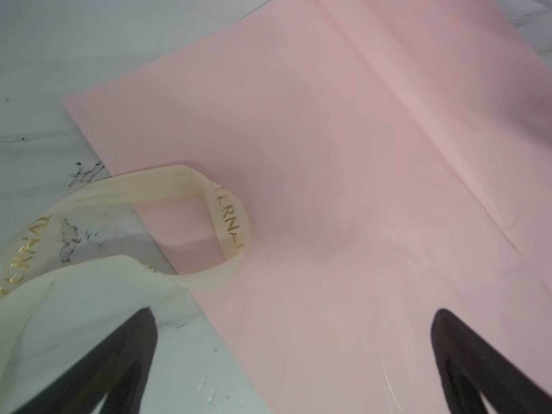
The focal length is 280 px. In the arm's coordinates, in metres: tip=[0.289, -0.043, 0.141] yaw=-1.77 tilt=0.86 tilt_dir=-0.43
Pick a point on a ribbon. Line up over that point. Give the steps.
Ribbon: at (227, 225)
Going straight down, the gripper lands at: (250, 304)
Error right in the picture ≈ -0.021 m
Error up in the picture ≈ 0.053 m
Picture right, in the arm's axes = (cos(yaw), sin(yaw)) = (cos(-1.77), sin(-1.77)) = (-0.198, -0.980)
Picture up, in the arm's axes = (-sin(yaw), cos(yaw)) = (0.980, -0.198)
Move = error right × picture right + error up × picture up = -0.021 × (-0.198, -0.980) + 0.053 × (0.980, -0.198) = (0.056, 0.010) m
Goal = tip + move = (0.289, -0.043) + (0.056, 0.010) = (0.345, -0.033) m
Distance to move = √(0.056² + 0.010²) = 0.057 m
Lined up before moving (within 0.02 m)? 0.057 ≥ 0.02, so no
